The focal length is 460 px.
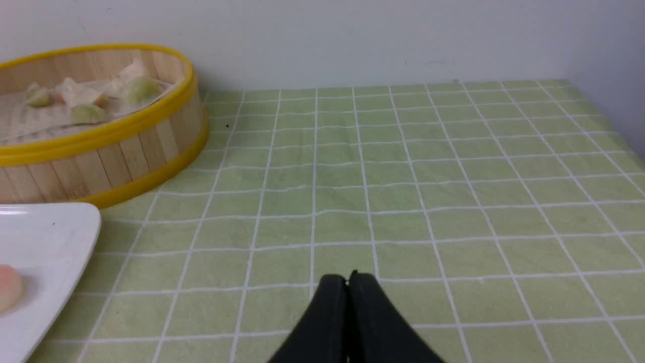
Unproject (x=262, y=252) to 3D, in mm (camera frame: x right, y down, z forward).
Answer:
(-46, 55, 349)

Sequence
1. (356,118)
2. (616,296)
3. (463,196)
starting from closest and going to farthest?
1. (616,296)
2. (463,196)
3. (356,118)

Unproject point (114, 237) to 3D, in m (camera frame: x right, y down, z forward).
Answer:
(-0.165, 0.045, 0.365)

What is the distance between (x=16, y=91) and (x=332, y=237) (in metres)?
0.398

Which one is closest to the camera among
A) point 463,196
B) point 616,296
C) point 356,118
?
point 616,296

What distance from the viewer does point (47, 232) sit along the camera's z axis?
35.8cm

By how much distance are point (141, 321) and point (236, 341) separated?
6.6cm

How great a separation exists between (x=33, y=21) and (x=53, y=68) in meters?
0.069

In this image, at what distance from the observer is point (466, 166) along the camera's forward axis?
44.3cm

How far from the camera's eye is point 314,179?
43.2cm

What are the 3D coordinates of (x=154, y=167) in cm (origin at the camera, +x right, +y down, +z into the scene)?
(-14.9, -1.2, 40.5)

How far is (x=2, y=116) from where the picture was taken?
466 mm

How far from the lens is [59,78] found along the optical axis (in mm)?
533

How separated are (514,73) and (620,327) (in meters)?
0.399

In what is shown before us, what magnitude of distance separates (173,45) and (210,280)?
353 mm

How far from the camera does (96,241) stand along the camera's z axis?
36.1cm

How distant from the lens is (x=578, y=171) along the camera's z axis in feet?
1.413

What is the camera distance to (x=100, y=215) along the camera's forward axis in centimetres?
35.1

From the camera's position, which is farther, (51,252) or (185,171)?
(185,171)

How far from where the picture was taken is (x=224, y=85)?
602mm

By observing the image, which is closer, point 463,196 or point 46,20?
point 463,196

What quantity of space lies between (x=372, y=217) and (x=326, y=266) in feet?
0.225
